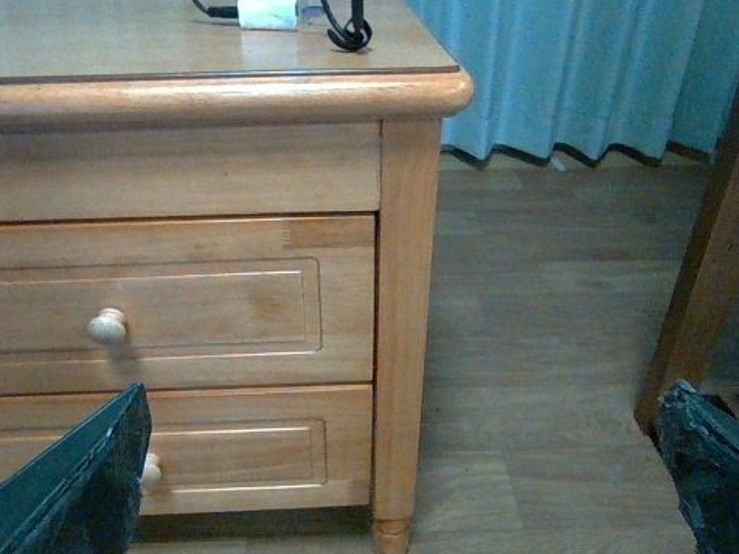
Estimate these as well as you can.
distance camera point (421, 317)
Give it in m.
Approximately 0.443 m

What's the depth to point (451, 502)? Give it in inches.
Approximately 27.0 in

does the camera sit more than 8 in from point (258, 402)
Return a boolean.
True

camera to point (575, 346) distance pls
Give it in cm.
Approximately 90.8 cm

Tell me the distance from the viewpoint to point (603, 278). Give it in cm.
Approximately 105.9 cm

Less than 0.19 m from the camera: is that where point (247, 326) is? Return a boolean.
False

